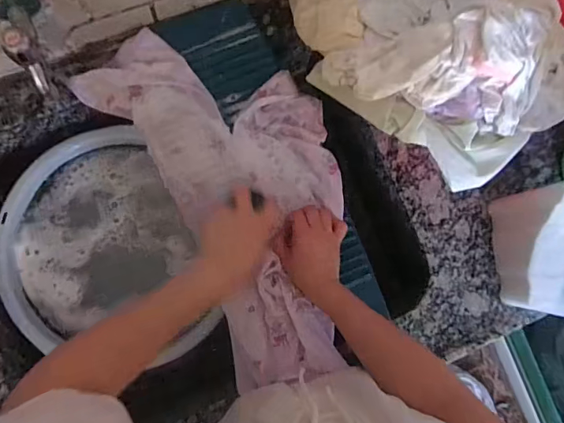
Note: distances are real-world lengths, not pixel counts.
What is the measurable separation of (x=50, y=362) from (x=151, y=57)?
394mm

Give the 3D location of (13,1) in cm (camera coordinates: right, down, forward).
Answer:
(-28.2, -22.0, 46.1)

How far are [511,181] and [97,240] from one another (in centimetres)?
64.3

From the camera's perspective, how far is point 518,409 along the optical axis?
152.3 cm

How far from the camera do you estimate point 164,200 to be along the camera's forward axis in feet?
2.289

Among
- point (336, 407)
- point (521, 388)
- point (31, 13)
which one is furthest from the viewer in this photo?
point (521, 388)

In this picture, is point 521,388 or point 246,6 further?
point 521,388

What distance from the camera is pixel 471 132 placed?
49.8 cm

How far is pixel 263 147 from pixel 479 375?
1.388 meters

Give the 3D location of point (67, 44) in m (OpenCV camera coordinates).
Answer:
(-0.281, -0.218, 0.574)

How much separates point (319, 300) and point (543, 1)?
468 millimetres

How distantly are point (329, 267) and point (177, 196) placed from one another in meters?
0.228

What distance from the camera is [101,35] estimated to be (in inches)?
23.14

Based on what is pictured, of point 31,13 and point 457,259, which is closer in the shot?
point 31,13

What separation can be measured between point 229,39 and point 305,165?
209mm

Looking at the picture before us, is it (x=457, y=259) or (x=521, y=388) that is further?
(x=521, y=388)

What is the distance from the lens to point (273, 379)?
56.2 centimetres

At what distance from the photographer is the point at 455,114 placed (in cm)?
50.5

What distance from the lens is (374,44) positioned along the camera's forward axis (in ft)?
1.629

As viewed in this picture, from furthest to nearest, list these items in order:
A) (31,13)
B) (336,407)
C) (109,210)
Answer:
1. (109,210)
2. (31,13)
3. (336,407)

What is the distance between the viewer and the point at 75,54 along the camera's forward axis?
0.601 m

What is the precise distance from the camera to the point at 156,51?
23.23 inches

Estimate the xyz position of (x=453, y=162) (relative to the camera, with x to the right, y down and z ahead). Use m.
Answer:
(0.202, -0.057, 0.514)
